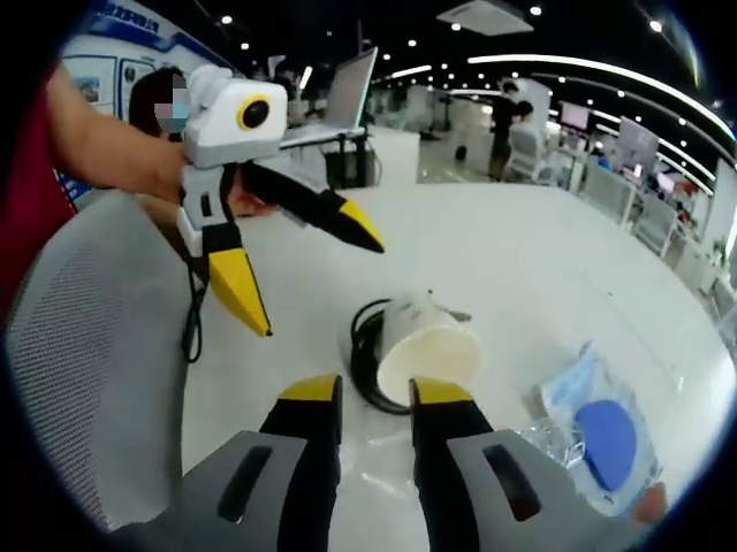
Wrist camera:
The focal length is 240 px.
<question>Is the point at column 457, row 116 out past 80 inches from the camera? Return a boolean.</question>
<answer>True</answer>
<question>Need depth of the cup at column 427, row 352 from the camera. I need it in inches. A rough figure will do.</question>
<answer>6 inches.</answer>
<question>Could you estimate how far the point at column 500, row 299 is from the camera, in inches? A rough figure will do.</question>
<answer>11 inches.</answer>
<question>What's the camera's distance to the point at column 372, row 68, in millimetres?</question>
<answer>458 millimetres.</answer>
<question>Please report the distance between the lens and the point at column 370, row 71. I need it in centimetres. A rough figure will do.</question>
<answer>46 centimetres.</answer>
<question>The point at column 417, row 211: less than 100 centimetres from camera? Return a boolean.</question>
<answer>True</answer>
